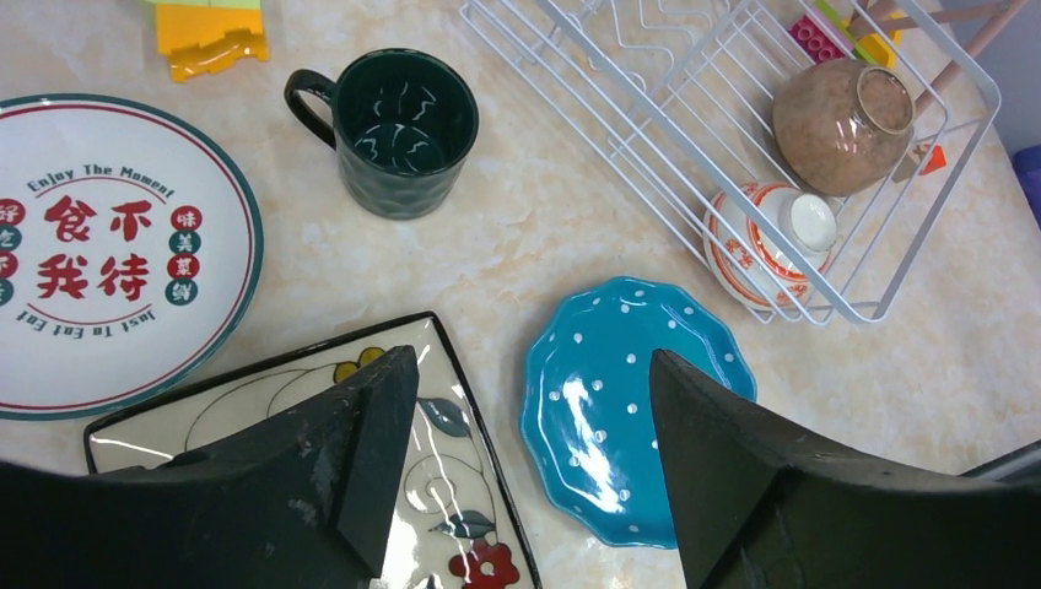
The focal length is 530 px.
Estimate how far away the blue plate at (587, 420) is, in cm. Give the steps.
True size: about 19.0 cm
Edges: (568, 512), (686, 294)
Size in pixels = sqrt((686 - 568)^2 + (512 - 294)^2) = 248 px
Distance from the camera = focal length * true size / size in pixels = 530 * 19.0 / 248 = 40.6 cm
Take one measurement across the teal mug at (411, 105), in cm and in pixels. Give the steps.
True size: about 9.3 cm
Edges: (339, 158), (456, 74)
Size in pixels = sqrt((456 - 339)^2 + (158 - 74)^2) = 144 px
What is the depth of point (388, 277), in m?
0.382
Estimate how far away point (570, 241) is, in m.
0.434
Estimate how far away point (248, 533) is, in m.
0.063
